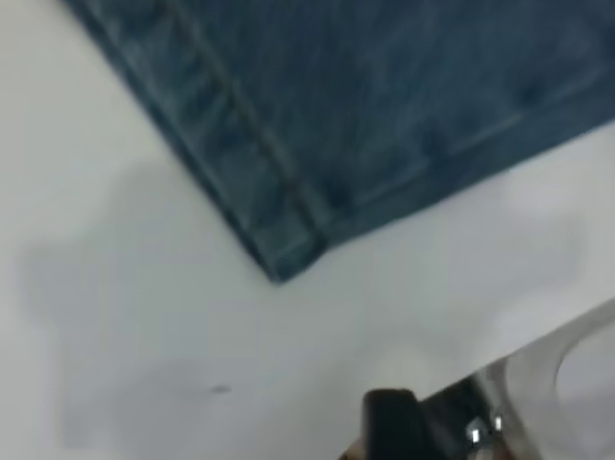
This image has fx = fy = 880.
Relative to the camera, the surface at x=550, y=337 sits at a depth of 22.6 centimetres.
The camera depth at the surface at x=583, y=217 is 21.9 centimetres.
The distance from the camera to the surface at x=308, y=239 comes out to 20.8 centimetres.
From the lens, the surface at x=74, y=342 is about 21.3 centimetres away.
